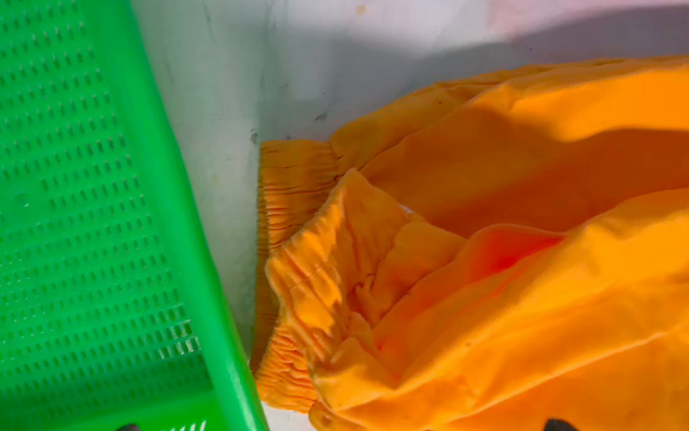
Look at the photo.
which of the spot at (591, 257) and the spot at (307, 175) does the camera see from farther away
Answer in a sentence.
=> The spot at (307, 175) lies farther out.
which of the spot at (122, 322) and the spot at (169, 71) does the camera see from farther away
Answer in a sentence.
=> The spot at (122, 322) lies farther out.
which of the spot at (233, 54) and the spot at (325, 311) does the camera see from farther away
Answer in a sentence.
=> The spot at (233, 54) lies farther out.
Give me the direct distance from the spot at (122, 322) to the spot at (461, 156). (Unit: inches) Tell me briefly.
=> Just about 9.3 in.
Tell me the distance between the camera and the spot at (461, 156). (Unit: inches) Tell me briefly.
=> 8.8 in.
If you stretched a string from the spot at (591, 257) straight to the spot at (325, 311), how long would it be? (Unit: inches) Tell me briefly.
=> About 4.5 in.
